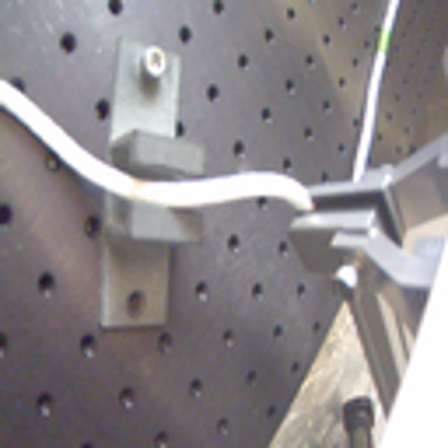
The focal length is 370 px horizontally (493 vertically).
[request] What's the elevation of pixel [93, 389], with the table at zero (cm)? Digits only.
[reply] 0.0
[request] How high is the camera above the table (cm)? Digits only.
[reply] 14.2
